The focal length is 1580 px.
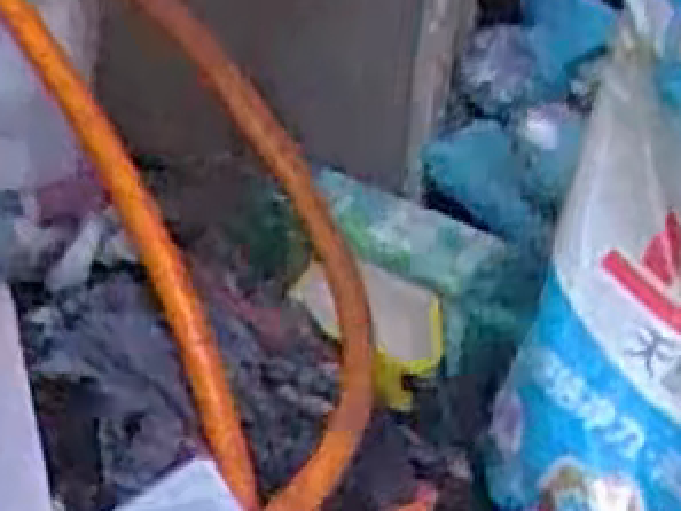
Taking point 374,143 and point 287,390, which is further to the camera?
point 374,143

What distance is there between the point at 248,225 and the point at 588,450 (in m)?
0.373

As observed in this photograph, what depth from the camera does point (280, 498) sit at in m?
0.827

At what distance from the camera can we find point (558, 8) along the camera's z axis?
108.9 centimetres

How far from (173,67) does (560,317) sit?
0.325 m

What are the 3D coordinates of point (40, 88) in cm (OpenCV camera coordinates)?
(-18.3, -10.1, 97.7)

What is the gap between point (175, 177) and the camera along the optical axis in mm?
1112

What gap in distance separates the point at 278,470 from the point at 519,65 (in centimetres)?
36.8

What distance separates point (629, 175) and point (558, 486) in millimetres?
172

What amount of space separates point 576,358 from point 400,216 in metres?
0.211

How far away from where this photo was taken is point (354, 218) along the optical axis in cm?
102.0

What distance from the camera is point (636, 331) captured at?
32.85 inches

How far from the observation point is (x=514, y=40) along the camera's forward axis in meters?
1.084

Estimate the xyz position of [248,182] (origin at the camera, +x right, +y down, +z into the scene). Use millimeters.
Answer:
(-63, -50, 1093)

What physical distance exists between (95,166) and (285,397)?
0.191 meters

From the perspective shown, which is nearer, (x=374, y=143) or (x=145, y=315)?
(x=145, y=315)

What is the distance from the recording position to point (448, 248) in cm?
101.5

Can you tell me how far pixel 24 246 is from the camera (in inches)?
39.46

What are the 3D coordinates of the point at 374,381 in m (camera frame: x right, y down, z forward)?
(0.020, 0.075, 0.929)

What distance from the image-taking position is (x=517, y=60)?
1.085 meters
